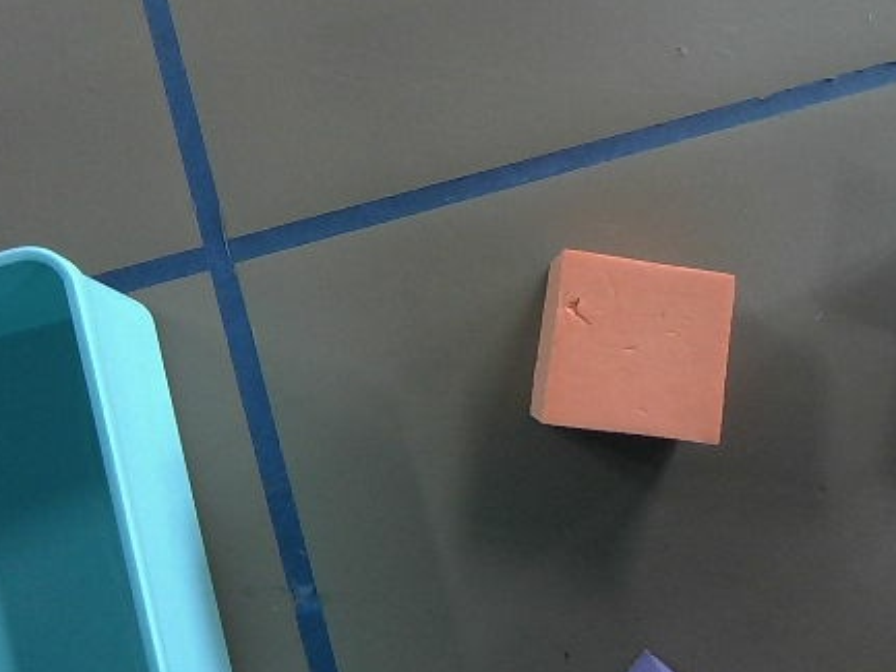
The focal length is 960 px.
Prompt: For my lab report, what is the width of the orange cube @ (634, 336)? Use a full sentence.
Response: The physical width of the orange cube @ (634, 336) comes out to 2.6 inches.

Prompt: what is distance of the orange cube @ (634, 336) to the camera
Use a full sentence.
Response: The range from the camera to the orange cube @ (634, 336) is 13.2 inches.

